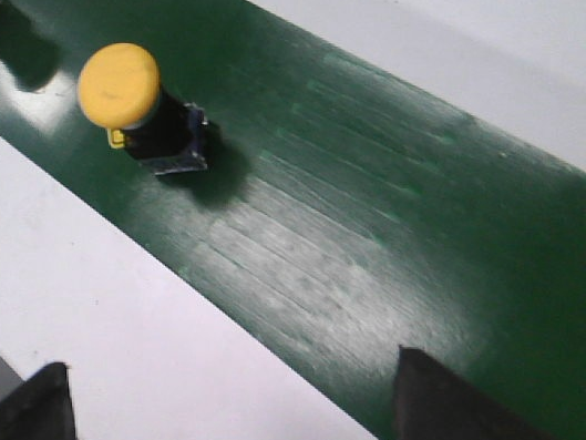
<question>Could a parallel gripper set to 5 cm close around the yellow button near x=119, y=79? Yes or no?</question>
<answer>Yes</answer>
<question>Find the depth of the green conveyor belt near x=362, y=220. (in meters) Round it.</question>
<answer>0.26</answer>
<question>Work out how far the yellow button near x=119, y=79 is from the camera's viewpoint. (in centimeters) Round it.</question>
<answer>22</answer>
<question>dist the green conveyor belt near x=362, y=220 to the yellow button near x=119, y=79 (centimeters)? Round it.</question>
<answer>13</answer>
